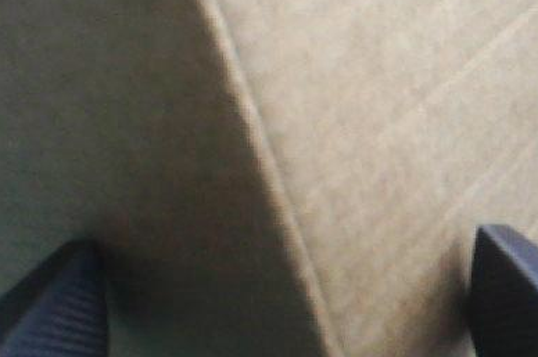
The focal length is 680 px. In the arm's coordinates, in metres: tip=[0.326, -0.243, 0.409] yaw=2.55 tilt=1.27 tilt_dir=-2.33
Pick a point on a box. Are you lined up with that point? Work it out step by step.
Box: pixel (327, 80)
Going straight down, the gripper lands at: (287, 282)
Error right in the picture ≈ -0.014 m, after correcting for the viewing angle (in raw pixels, the point is right of the landing spot)
Error up in the picture ≈ 0.005 m
Picture right, in the arm's axes = (cos(yaw), sin(yaw)) = (cos(2.55), sin(2.55)) = (-0.830, 0.558)
Picture up, in the arm's axes = (-sin(yaw), cos(yaw)) = (-0.558, -0.830)
Move = error right * picture right + error up * picture up = -0.014 * (-0.830, 0.558) + 0.005 * (-0.558, -0.830) = (0.009, -0.012) m
Goal = tip + move = (0.326, -0.243) + (0.009, -0.012) = (0.335, -0.255) m
Length of the move = sqrt(0.009^2 + (-0.012)^2) = 0.015 m
Lined up (within 0.02 m)? 0.015 < 0.02, so yes
